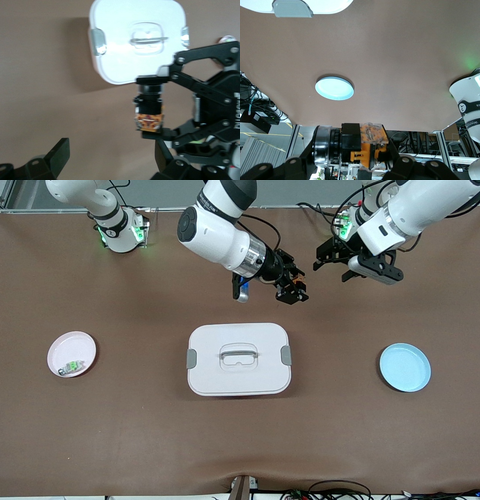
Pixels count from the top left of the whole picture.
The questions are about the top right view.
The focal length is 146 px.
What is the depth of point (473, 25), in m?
0.413
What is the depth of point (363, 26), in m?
0.434
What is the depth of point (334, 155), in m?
0.126
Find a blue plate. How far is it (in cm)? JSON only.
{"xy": [335, 87], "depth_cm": 70.5}
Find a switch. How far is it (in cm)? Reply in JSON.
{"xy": [356, 147], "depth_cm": 12.1}
